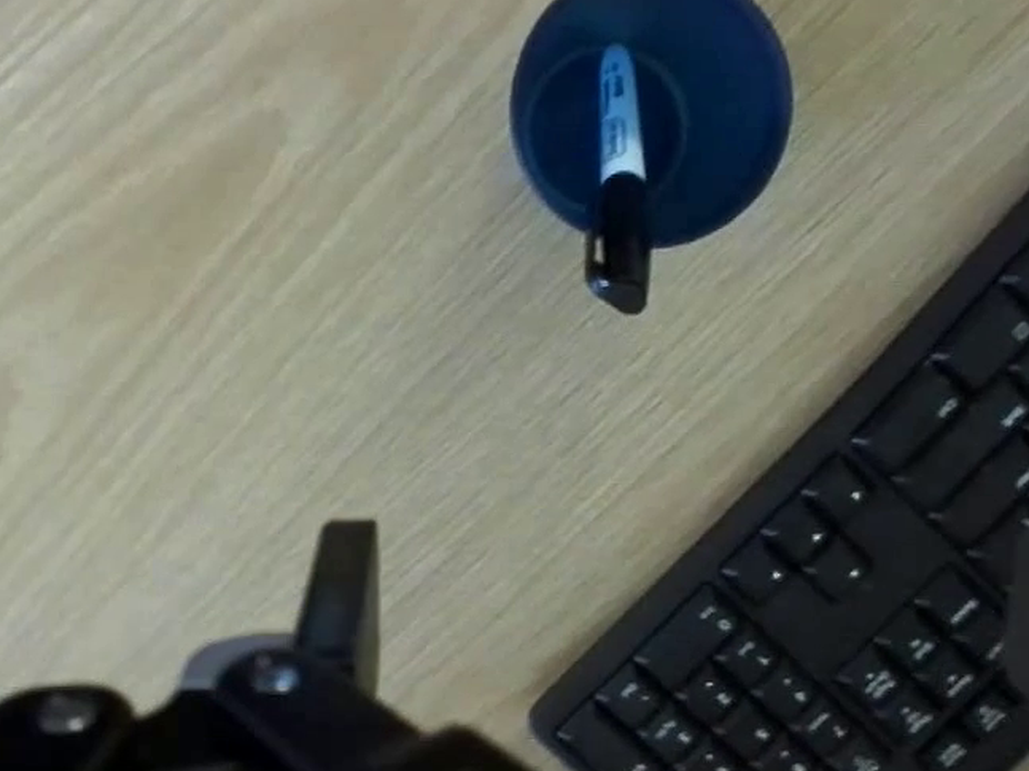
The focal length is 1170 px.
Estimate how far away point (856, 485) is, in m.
0.403
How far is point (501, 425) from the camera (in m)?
0.414
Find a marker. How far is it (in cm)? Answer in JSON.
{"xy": [622, 170], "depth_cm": 30.4}
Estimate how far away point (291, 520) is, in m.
0.417
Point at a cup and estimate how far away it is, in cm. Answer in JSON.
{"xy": [705, 110], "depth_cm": 31.1}
